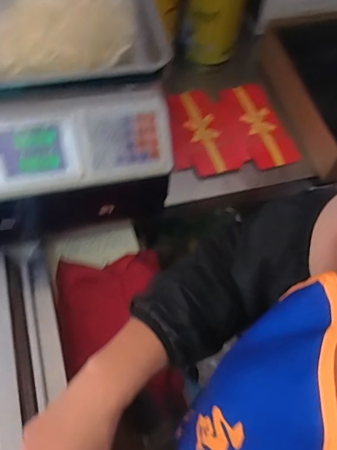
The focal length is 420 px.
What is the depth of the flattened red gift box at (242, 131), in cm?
81.3
